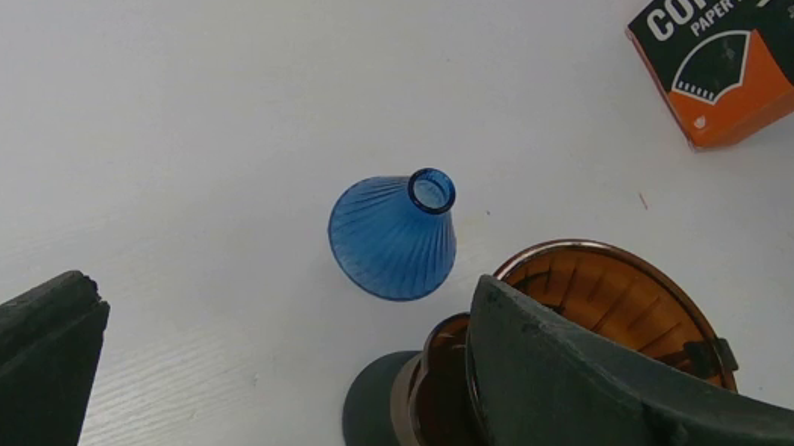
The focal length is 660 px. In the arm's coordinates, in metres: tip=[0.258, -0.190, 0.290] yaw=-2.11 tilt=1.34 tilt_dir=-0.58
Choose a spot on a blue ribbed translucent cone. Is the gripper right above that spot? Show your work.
Blue ribbed translucent cone: pixel (390, 230)
Spot straight below the gripper: (212, 432)
Offset right in the picture ≈ 0.104 m
Offset up in the picture ≈ 0.122 m
Picture right, in the arm's axes = (cos(yaw), sin(yaw)) = (cos(-2.11), sin(-2.11)) = (-0.513, -0.858)
Picture up, in the arm's axes = (-sin(yaw), cos(yaw)) = (0.858, -0.513)
Move = offset right * picture right + offset up * picture up = 0.104 * (-0.513, -0.858) + 0.122 * (0.858, -0.513) = (0.051, -0.152) m
New position = tip + move = (0.258, -0.190) + (0.051, -0.152) = (0.309, -0.342) m
Length of the move = sqrt(0.051^2 + (-0.152)^2) = 0.160 m
Lined up (within 0.02 m)? 0.160 >= 0.02, so no
